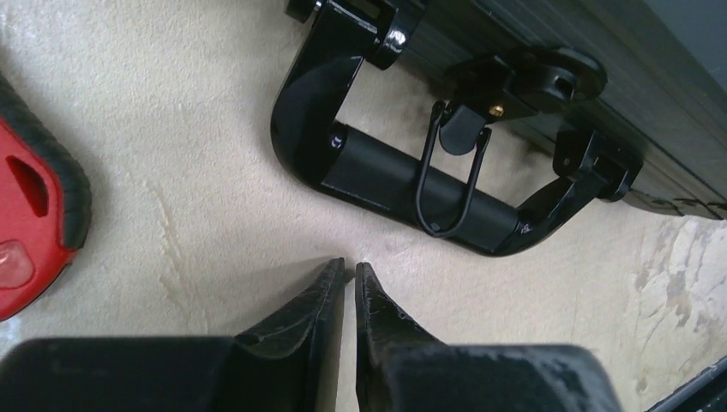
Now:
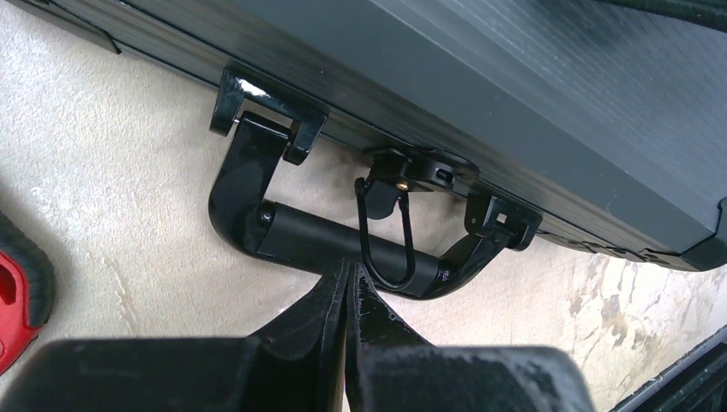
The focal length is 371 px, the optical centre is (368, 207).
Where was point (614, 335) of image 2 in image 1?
[677, 315]
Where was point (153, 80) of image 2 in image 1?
out of view
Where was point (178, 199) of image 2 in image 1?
[231, 118]
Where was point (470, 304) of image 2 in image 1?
[536, 268]
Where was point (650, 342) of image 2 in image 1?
[712, 326]
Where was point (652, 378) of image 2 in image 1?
[712, 365]
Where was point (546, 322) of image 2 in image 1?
[611, 295]
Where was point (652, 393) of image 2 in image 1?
[707, 381]
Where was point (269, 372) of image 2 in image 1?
on the gripper
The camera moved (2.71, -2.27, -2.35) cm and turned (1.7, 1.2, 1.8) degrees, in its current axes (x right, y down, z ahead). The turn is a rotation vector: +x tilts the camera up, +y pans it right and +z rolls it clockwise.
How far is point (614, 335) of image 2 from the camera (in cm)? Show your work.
Same point in image 1: (677, 315)
Lens distortion: small
Without the rotation = (677, 315) rotated by (-1.7, -1.2, -1.8) degrees = (670, 315)
Parallax in x = 670 - 614 = 56 px
Pixels from centre = 670 - 368 = 302 px
Depth = (focal length · move right - pixels from centre · move ahead) / parallax = (371 · 2.71 - 302 · (-2.35)) / 56 = (1005.41 - (-709.7)) / 56 = 1715.11 / 56 = 30.6 cm
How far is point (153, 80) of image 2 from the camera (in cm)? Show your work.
Same point in image 1: out of view, so can't triangulate
Estimated depth ≈ 14.7 cm
